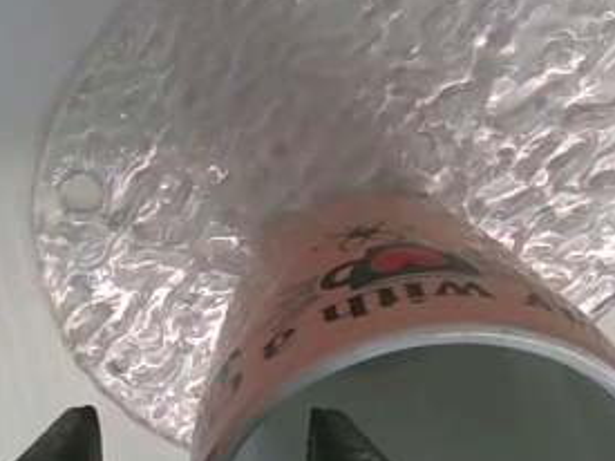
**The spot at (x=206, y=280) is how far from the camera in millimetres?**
211 mm.

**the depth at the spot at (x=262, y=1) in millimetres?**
192 mm.

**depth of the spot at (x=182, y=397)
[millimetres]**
221 mm.

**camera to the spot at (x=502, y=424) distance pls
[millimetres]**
175 mm.

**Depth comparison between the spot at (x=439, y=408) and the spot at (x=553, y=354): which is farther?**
The spot at (x=439, y=408).

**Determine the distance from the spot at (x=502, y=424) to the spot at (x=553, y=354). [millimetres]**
59 mm.

